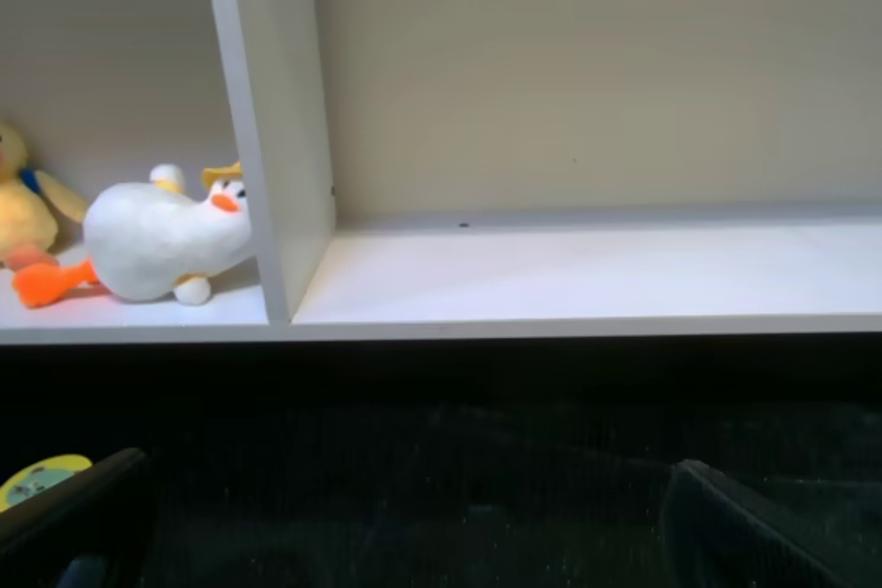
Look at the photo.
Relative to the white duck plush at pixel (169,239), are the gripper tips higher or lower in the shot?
Lower.
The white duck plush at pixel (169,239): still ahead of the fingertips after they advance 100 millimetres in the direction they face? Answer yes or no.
Yes.
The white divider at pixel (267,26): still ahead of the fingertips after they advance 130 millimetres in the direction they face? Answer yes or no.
Yes.
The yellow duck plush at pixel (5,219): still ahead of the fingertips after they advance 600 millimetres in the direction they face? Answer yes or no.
No.
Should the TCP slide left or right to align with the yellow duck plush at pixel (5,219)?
Left.
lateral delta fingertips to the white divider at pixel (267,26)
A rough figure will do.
Left by 10 centimetres.
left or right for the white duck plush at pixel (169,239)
Left.
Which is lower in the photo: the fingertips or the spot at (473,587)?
The spot at (473,587).
